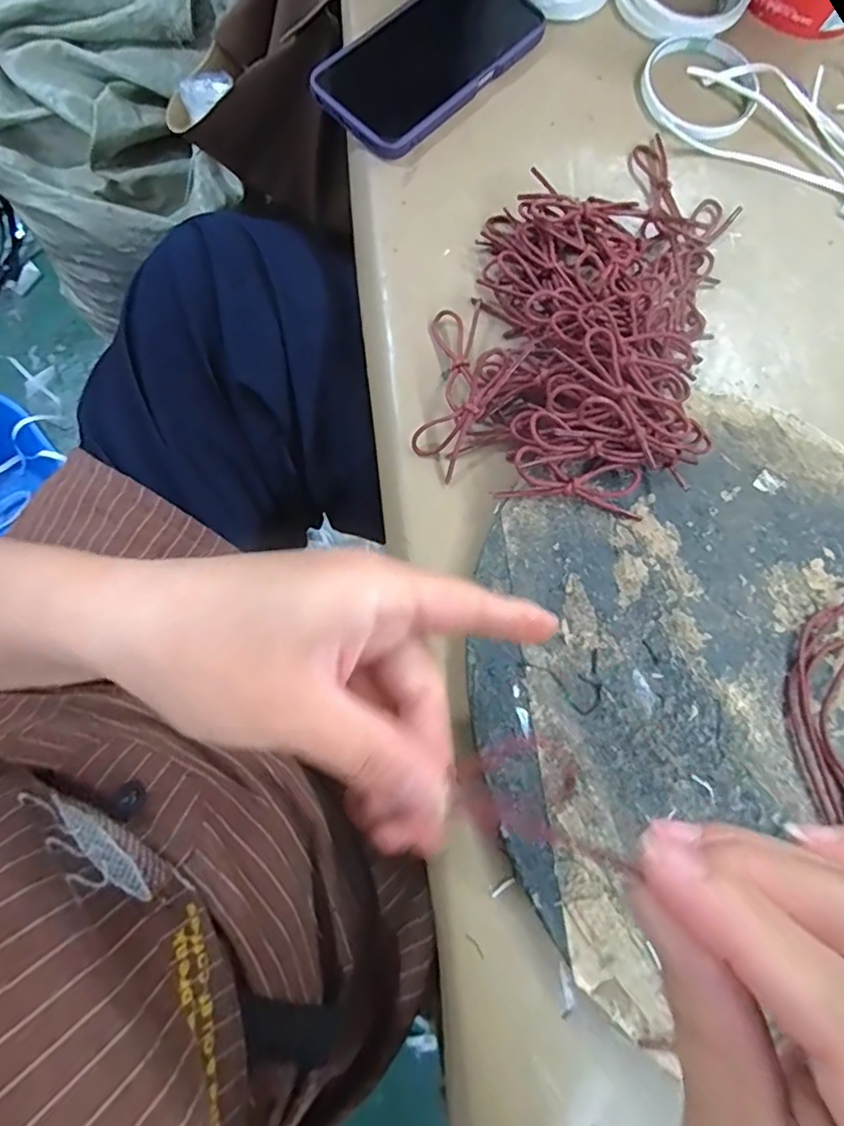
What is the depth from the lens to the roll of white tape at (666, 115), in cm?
41.3
